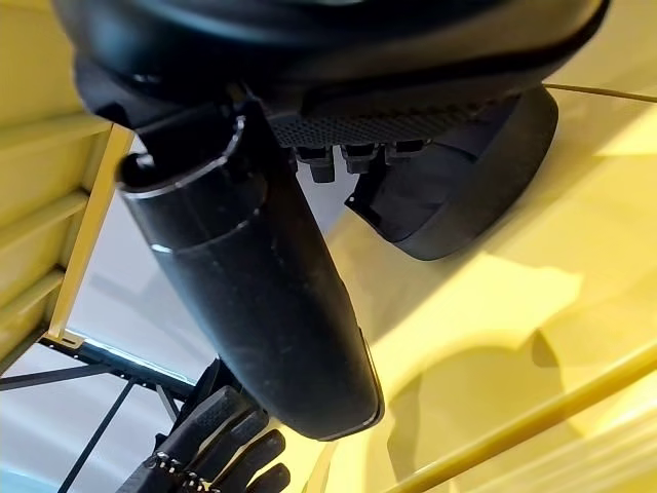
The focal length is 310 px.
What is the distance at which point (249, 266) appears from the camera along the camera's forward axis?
0.202ft

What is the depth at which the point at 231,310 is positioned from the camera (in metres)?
0.066

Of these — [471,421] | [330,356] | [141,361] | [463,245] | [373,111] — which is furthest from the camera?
[141,361]

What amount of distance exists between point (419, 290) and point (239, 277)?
0.259 meters

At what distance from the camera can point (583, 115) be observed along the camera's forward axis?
244 mm

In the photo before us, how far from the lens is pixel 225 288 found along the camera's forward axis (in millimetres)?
63

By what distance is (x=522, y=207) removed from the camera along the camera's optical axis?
24.6 centimetres

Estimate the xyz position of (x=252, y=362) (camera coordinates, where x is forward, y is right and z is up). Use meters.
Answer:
(0.074, -0.019, -0.026)

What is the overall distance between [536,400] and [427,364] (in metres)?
0.083

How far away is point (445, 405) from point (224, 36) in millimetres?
233

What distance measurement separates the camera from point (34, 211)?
486mm

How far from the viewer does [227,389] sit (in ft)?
0.661

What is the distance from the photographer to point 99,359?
798mm

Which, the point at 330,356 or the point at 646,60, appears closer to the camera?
the point at 330,356

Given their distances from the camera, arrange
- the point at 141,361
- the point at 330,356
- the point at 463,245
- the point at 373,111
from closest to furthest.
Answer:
the point at 373,111
the point at 330,356
the point at 463,245
the point at 141,361

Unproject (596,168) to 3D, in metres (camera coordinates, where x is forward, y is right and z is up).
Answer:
(0.210, 0.181, 0.058)

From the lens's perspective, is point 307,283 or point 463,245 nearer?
point 307,283

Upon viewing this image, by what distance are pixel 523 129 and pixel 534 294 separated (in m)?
0.124

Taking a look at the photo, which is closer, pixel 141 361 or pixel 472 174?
pixel 472 174

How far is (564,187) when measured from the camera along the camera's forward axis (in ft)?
0.735

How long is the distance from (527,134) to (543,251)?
0.092 metres

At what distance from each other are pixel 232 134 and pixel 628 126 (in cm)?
27.5

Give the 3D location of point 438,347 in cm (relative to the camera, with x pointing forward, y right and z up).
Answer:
(24.1, 8.5, -7.2)
